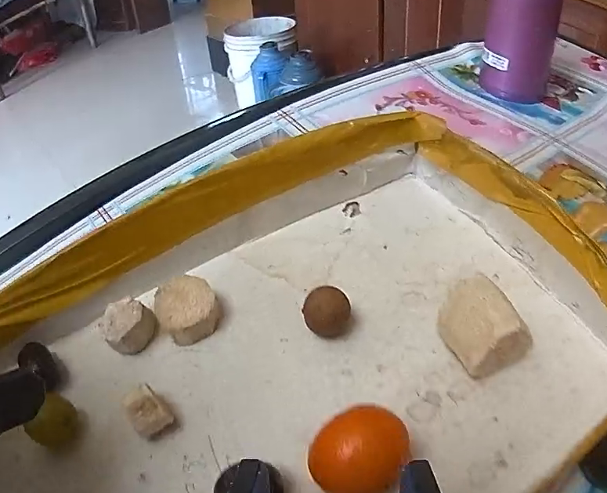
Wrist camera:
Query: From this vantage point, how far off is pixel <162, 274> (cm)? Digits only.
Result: 23.8
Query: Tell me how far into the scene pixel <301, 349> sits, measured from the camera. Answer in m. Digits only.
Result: 0.207
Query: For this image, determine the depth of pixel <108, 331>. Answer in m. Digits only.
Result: 0.203
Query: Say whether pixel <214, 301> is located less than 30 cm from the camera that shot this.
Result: yes
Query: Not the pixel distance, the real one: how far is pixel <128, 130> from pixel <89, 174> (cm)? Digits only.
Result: 34.1
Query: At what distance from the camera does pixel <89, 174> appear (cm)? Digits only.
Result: 184.6
